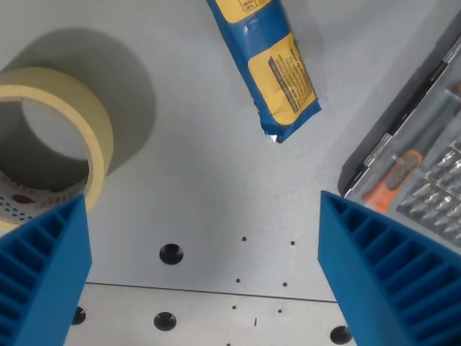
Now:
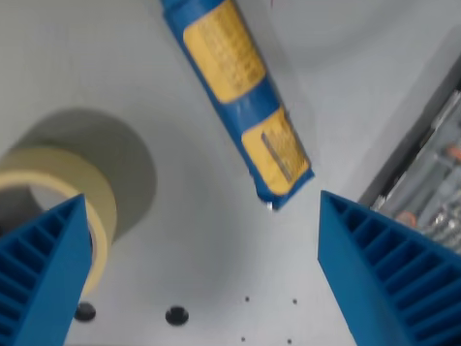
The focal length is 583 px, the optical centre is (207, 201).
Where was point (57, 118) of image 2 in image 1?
[54, 37]
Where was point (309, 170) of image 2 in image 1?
[316, 102]
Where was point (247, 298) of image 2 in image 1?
[244, 239]
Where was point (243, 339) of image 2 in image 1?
[238, 281]
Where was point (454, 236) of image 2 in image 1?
[460, 178]
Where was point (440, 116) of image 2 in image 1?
[452, 51]
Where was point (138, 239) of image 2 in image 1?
[135, 172]
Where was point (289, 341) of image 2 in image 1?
[284, 284]
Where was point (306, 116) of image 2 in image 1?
[315, 46]
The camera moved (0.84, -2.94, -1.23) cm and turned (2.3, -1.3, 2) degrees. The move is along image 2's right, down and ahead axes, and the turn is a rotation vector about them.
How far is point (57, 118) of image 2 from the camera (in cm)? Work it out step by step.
Match in image 1: (54, 37)
Lens distortion: small
Without the rotation = (54, 37) rotated by (-2.3, 1.3, -2) degrees = (64, 68)
Shift in y = 68 − 118 = -50 px
Pixels from centre = 68 − 201 = -133 px
Depth = (focal length × move down − pixels from centre × move ahead) ÷ shift = (583 × (-2.94) − (-133) × (-1.23)) ÷ (-50) = (-1714.02 − 163.59) ÷ (-50) = -1877.61 ÷ (-50) = 37.6 cm
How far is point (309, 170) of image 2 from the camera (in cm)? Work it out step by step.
Match in image 1: (316, 102)
Lens distortion: small
Without the rotation = (316, 102) rotated by (-2.3, 1.3, -2) degrees = (326, 122)
Shift in y = 122 − 170 = -48 px
Pixels from centre = 122 − 201 = -79 px
Depth = (focal length × move down − pixels from centre × move ahead) ÷ shift = (583 × (-2.94) − (-79) × (-1.23)) ÷ (-48) = (-1714.02 − 97.17) ÷ (-48) = -1811.19 ÷ (-48) = 37.7 cm
